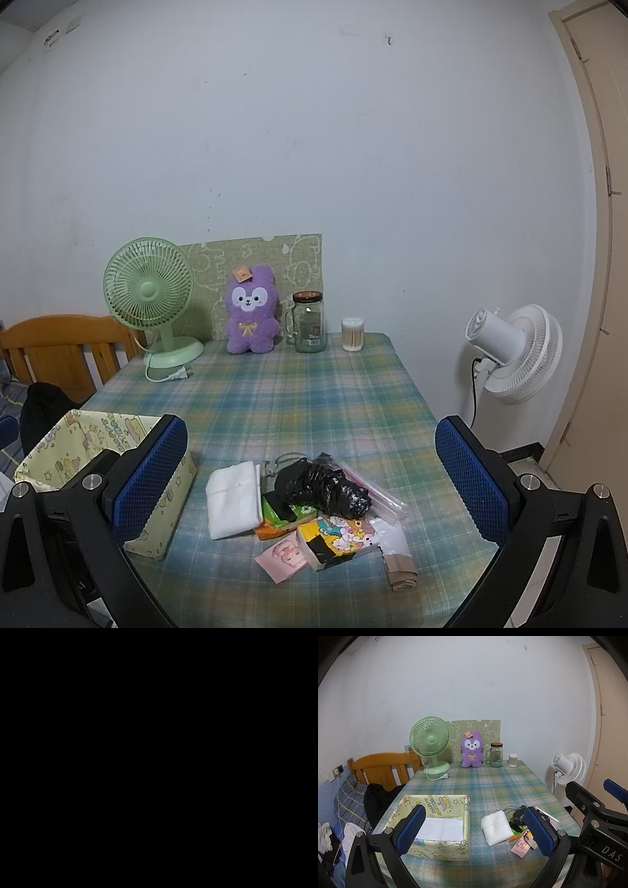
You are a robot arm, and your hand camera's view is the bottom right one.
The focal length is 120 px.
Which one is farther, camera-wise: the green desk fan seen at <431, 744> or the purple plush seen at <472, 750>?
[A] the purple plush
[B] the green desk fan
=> [A] the purple plush
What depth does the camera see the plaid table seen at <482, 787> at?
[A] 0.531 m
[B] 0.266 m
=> [A] 0.531 m
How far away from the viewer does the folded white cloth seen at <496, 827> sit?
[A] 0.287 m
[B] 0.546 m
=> [A] 0.287 m
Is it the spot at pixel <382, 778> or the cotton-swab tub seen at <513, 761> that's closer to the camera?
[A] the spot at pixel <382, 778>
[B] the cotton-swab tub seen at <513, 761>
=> [B] the cotton-swab tub seen at <513, 761>
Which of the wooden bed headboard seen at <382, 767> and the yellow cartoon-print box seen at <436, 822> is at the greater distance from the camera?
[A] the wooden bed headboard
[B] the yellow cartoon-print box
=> [A] the wooden bed headboard
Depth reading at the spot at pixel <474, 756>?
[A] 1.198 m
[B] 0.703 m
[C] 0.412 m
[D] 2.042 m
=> [B] 0.703 m
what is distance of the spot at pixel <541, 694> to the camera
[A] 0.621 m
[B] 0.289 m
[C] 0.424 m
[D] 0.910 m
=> [A] 0.621 m
